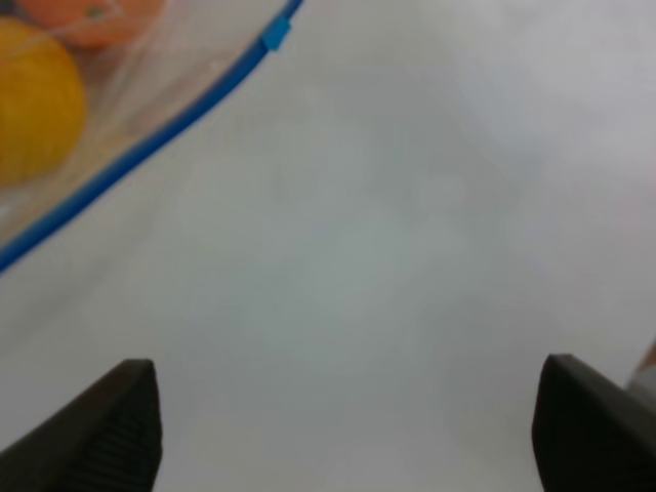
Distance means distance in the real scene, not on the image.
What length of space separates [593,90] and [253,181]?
0.633 ft

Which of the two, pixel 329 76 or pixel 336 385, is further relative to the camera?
pixel 329 76

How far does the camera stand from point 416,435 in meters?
0.283

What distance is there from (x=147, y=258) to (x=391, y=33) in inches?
7.15

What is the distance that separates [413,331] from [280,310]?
0.211 ft

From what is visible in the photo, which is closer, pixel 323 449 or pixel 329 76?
pixel 323 449

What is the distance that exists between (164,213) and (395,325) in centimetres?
12.5

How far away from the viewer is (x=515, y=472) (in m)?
0.281

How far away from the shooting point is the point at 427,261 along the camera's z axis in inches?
12.19

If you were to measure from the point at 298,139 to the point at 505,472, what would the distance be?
18.8 cm

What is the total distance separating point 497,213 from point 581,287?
54mm

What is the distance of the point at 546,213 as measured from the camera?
321 mm

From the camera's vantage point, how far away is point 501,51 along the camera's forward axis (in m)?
0.350

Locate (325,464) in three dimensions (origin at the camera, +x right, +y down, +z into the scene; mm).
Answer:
(0, 97, 275)

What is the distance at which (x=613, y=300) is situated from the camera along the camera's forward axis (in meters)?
0.308

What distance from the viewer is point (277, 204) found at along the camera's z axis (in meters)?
0.312

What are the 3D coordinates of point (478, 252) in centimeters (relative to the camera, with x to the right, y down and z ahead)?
(7.6, 0.5, 31.3)

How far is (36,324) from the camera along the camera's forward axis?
11.36 inches

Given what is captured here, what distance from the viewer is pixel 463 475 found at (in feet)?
0.916

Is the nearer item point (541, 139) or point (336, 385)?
point (336, 385)

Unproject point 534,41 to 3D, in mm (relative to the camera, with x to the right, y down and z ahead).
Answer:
(117, -113, 353)
